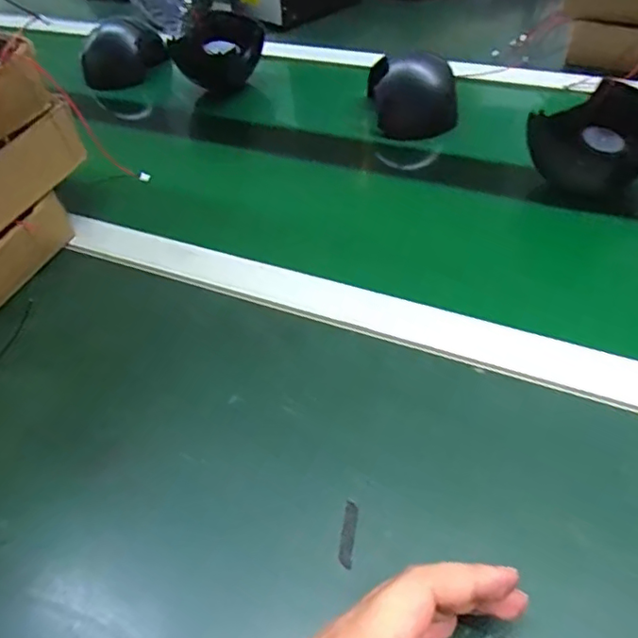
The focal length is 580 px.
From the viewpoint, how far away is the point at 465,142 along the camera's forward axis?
726 mm

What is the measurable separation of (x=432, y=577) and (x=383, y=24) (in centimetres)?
91.3

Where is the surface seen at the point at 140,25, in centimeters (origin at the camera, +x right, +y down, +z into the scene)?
(-24.4, -39.9, 79.2)

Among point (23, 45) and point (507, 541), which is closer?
point (507, 541)

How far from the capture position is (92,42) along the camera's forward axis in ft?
2.465

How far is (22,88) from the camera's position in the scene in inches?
17.48

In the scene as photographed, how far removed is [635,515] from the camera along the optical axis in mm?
330

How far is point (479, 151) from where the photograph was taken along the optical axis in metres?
0.730

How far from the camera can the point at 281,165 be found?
0.733 meters

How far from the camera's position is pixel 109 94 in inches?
32.35

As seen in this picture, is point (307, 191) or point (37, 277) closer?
point (37, 277)

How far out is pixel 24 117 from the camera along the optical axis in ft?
1.505

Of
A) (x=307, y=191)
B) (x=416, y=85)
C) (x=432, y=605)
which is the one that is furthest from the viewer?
(x=307, y=191)

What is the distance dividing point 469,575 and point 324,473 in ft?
0.526

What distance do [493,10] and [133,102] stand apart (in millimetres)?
599

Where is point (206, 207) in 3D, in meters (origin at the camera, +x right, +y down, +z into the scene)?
(-0.138, -0.136, 0.709)

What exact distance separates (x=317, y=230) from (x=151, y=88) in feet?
1.090

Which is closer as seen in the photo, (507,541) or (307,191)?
(507,541)

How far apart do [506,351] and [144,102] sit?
2.173ft

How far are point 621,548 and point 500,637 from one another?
87 mm

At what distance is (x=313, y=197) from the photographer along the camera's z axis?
0.752 meters

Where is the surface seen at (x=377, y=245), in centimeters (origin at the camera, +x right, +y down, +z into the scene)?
(8.0, -9.9, 78.4)

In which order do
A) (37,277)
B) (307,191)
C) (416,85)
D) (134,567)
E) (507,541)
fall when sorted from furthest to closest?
(307,191), (416,85), (37,277), (134,567), (507,541)
